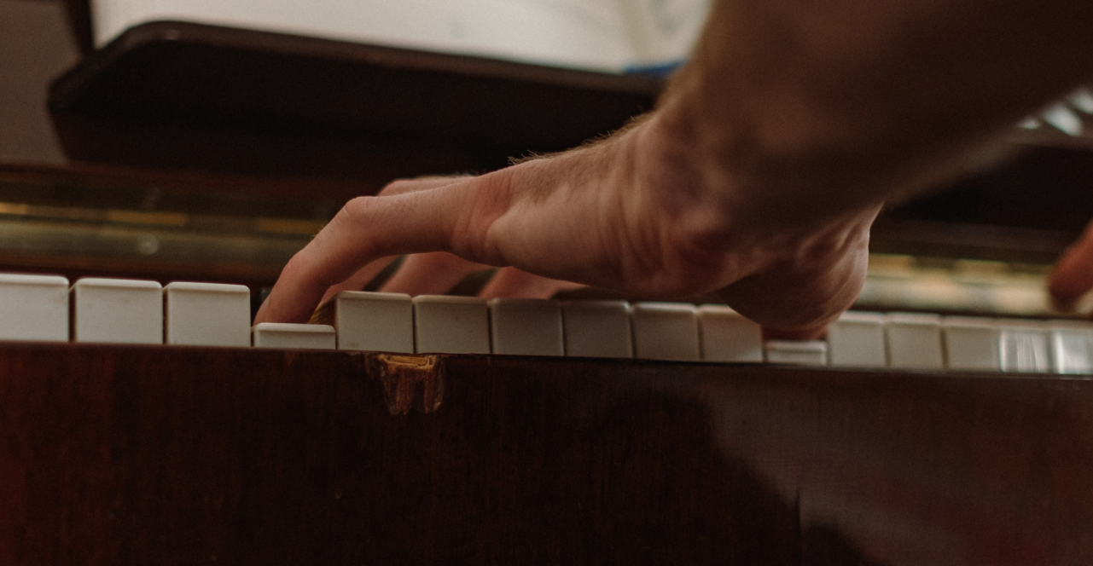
Prompt: What's the distance to the white piano key @ column 117, row 310 from the camera position?
(A) 28.2 cm (B) 49.1 cm
Response: A

